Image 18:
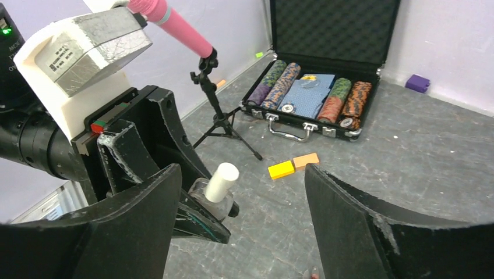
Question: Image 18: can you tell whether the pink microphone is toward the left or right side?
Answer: Left

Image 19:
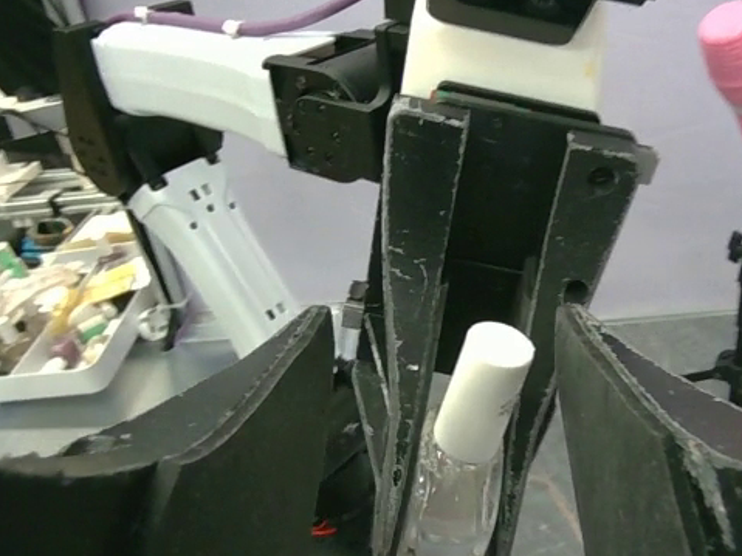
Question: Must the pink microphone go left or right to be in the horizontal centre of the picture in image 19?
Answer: Left

